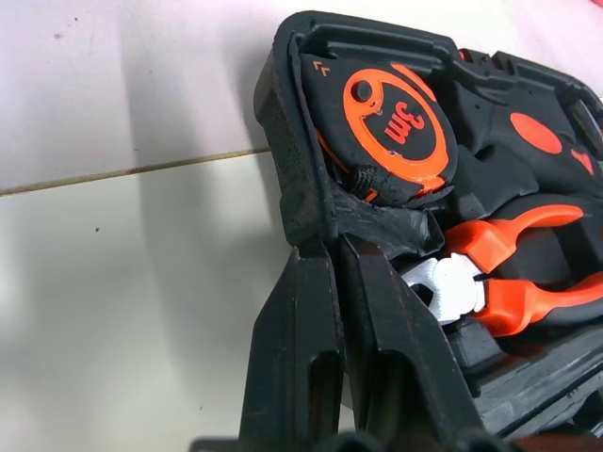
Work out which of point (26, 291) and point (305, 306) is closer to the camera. point (305, 306)
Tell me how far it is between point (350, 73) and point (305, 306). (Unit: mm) about 84mm
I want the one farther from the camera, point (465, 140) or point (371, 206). point (465, 140)
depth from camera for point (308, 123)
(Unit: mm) about 106mm
